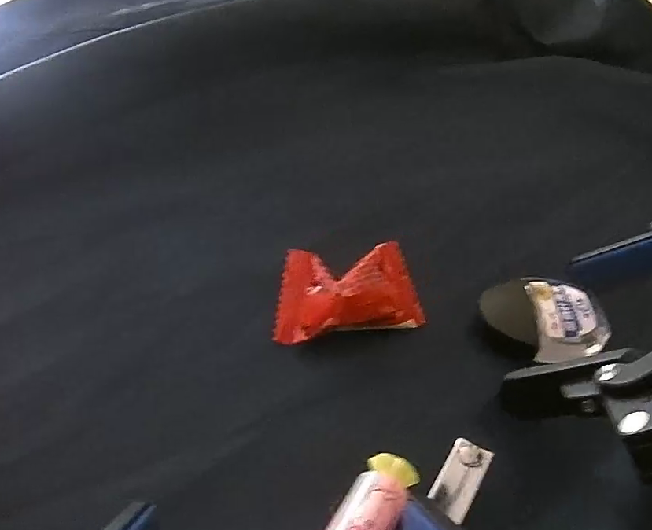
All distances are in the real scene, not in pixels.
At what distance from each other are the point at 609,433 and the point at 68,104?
0.294 metres

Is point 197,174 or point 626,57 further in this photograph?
point 626,57

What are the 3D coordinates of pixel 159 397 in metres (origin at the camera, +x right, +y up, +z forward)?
(-0.057, -0.044, 0.192)

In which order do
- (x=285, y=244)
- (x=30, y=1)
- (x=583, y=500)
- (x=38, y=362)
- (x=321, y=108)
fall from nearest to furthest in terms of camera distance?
(x=583, y=500) → (x=38, y=362) → (x=285, y=244) → (x=321, y=108) → (x=30, y=1)

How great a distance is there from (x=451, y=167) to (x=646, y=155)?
153mm

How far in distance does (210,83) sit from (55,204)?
113mm

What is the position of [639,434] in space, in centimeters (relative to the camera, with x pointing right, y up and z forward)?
(7.8, -3.8, 12.7)

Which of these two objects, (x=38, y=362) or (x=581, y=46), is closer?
(x=38, y=362)

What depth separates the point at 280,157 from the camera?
0.298 m

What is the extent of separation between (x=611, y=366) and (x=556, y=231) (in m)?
0.128

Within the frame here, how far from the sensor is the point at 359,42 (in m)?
0.359

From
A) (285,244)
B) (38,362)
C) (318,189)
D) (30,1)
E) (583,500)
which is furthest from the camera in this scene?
(30,1)

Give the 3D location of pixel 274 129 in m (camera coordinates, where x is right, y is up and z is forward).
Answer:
(-0.027, 0.074, 0.314)

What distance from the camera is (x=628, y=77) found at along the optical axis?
1.255 feet

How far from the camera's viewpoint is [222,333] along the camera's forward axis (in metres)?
0.215

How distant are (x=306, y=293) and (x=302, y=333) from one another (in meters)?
0.014

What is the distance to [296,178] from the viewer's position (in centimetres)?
28.6

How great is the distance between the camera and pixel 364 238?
259 mm

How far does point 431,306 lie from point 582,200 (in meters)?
0.128

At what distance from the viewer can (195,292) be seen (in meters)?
0.229

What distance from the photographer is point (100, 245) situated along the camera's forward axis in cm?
24.5

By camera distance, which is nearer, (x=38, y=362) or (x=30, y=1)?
(x=38, y=362)

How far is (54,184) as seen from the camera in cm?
27.0
